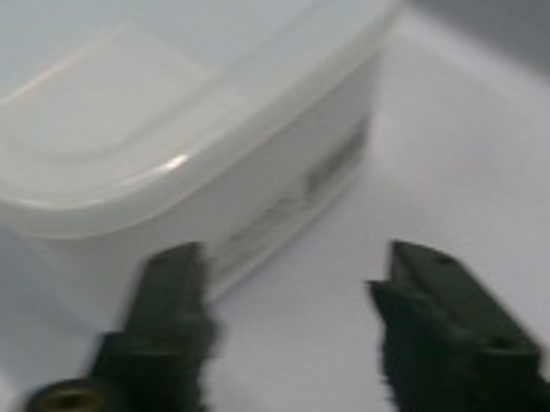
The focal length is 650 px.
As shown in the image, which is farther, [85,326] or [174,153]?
[85,326]

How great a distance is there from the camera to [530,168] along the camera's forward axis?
201mm

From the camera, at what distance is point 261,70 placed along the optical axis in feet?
0.44

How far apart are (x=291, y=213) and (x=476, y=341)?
105 mm

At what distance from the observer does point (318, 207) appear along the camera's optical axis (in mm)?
189

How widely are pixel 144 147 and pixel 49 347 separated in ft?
0.26

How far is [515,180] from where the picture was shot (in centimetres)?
19.9

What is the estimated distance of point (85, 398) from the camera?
2.71 inches

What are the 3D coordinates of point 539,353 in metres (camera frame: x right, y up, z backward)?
(0.030, -0.017, -0.074)

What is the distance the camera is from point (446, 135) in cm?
21.1

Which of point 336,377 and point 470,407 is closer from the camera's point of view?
point 470,407

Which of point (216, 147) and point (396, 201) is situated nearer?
point (216, 147)

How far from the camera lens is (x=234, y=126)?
4.95 inches

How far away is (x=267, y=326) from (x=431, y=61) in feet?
0.38

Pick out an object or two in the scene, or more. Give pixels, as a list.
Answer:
- box [124, 67]

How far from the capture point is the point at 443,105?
0.718 feet

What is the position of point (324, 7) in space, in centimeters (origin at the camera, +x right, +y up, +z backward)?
(1.0, 4.3, -14.6)

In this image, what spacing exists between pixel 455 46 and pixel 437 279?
16.3 centimetres
